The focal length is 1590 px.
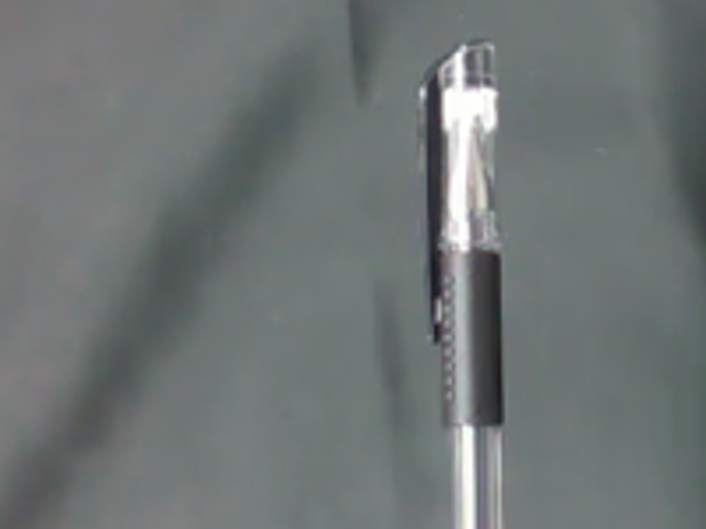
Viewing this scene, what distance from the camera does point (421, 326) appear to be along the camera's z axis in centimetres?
34.9

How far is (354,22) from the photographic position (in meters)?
0.353

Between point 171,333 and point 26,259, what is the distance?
0.036 m

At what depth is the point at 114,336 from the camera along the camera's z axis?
35.5 cm

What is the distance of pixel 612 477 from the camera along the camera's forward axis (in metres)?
0.343

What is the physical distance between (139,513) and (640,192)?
129mm

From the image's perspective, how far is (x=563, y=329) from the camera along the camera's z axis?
0.345 metres

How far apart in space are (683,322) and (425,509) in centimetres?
6.9

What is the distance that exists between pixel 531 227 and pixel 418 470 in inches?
2.30

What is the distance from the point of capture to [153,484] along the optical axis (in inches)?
13.90

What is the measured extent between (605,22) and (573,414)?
0.284ft

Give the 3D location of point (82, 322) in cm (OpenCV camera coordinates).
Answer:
(-5.9, 1.3, 35.6)

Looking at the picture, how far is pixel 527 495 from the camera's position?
0.344 meters

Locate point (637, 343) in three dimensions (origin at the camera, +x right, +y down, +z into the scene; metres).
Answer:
(0.062, 0.017, 0.343)

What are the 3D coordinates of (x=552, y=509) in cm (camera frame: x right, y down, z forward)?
(4.3, 5.3, 34.4)

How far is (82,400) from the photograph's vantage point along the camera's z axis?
13.99 inches

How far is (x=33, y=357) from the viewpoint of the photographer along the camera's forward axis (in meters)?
0.357

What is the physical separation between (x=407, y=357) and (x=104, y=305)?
67mm
